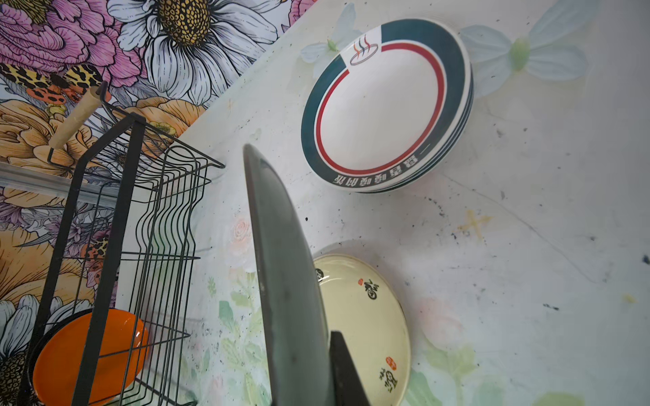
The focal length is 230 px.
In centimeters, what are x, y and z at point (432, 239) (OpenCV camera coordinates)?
(11.1, 2.3, 22.1)

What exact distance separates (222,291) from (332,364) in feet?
1.175

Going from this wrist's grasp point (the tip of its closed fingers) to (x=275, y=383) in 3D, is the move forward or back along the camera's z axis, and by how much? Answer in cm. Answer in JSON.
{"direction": "back", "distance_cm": 3.1}

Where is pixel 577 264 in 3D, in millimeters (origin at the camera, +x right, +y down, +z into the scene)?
(189, 33, 165)

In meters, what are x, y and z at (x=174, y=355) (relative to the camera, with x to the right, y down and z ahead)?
(-0.267, 0.244, 0.423)

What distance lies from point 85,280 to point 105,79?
53.2cm

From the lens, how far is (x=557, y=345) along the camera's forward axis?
0.163m

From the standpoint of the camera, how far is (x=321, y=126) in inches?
11.29

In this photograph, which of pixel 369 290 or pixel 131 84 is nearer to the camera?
pixel 369 290

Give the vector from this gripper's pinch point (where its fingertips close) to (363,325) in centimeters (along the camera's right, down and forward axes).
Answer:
(4.8, 5.6, 14.1)

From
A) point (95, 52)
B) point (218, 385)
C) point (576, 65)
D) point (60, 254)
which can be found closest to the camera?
point (576, 65)

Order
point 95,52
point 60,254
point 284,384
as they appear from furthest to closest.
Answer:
point 60,254
point 95,52
point 284,384

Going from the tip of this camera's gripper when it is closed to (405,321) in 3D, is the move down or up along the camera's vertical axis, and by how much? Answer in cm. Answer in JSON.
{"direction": "down", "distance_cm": 3.6}

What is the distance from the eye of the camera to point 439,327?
204 millimetres

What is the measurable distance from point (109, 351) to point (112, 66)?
1.663 ft

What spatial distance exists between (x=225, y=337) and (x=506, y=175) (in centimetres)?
40.6

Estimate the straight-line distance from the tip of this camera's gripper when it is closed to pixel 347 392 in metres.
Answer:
0.033

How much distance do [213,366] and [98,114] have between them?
568mm

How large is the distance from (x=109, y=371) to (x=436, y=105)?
2.142 feet

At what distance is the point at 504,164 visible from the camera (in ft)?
0.658

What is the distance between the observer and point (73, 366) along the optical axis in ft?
1.295

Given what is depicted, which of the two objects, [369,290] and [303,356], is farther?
[369,290]

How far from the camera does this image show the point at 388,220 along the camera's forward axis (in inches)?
9.77

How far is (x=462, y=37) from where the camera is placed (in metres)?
0.242

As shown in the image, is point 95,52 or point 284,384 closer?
point 284,384

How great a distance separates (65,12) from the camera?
1.166ft

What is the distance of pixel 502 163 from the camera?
0.661 feet
